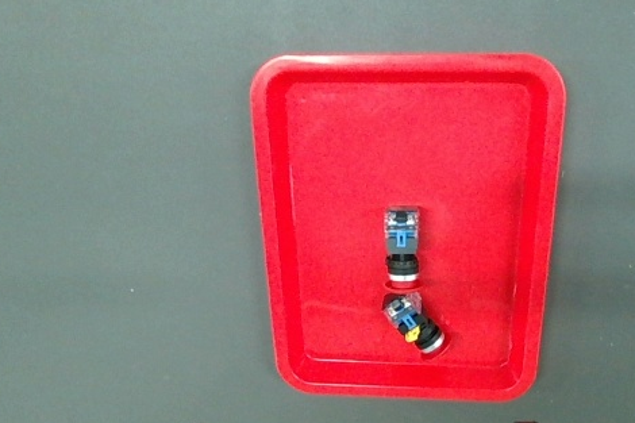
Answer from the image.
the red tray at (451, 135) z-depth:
19 inches.
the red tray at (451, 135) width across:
10 inches.
